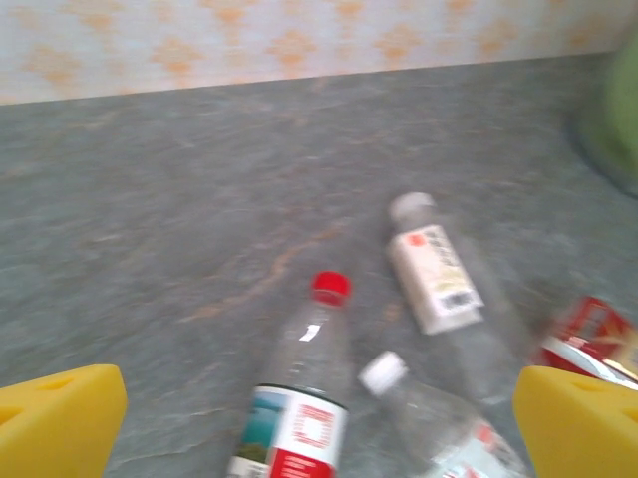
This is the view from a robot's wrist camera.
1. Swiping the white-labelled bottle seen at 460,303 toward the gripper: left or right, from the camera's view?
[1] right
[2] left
2
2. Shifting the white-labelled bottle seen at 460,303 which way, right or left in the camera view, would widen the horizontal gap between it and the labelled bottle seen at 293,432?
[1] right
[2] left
1
